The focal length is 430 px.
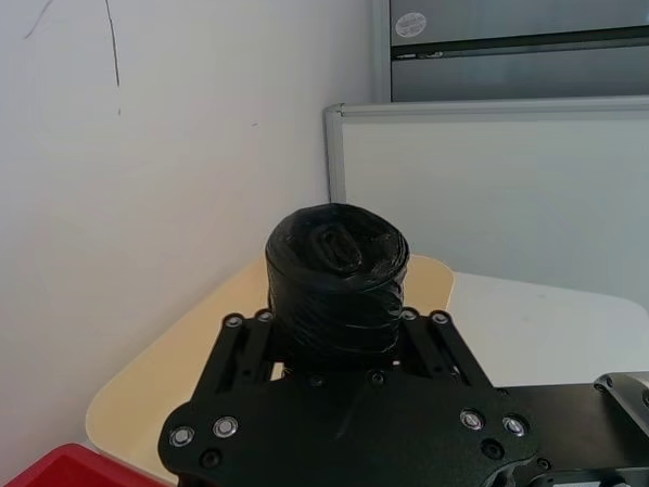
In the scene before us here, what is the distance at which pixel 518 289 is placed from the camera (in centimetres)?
67.4

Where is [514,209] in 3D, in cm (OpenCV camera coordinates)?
(31.2, -5.5, 69.5)

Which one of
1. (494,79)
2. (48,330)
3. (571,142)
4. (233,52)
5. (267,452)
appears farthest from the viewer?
(494,79)

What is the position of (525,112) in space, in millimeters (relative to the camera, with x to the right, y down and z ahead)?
(297, -194, 624)

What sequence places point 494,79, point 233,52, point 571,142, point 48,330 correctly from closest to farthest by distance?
point 48,330
point 233,52
point 571,142
point 494,79

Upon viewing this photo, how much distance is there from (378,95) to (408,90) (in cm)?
8.9

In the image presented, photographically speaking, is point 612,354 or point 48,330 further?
point 612,354

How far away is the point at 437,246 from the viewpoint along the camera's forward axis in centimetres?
77.0

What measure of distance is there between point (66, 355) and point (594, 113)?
0.713 m

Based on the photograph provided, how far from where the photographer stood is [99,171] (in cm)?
39.1

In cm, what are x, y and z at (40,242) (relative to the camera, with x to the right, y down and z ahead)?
(-23.7, -0.1, 35.6)

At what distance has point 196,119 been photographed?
0.485 meters

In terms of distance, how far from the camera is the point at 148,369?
0.427 m

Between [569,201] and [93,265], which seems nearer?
[93,265]

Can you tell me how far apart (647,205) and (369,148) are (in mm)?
429

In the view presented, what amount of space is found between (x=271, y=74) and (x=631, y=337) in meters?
0.596

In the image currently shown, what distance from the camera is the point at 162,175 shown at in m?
0.457

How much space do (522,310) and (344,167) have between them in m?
0.376

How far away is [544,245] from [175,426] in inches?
28.12

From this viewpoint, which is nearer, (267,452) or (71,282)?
(267,452)

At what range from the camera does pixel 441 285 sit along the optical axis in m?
0.517

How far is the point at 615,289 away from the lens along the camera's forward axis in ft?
2.283

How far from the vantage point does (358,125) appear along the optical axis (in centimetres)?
71.5
